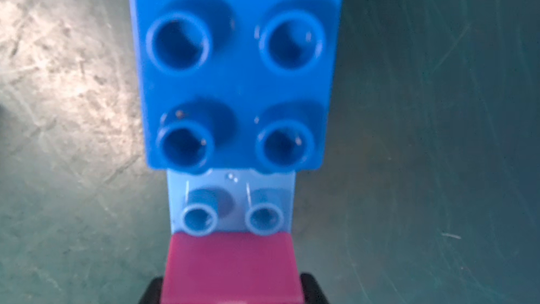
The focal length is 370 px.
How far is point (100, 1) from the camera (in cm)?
9.2
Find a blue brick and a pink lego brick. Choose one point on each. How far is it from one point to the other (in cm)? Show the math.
Blue brick: at (236, 28), depth ~ 6.0 cm
Pink lego brick: at (233, 295), depth ~ 7.6 cm
Offset across the image ~ 4.9 cm
Depth offset = 7.6 - 6.0 = 1.6 cm
Straight-line distance = sqrt(offset across the image**2 + depth offset**2) = sqrt(4.9**2 + 1.6**2) = 5.2 cm
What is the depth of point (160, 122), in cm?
6.6
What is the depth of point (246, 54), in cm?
6.2
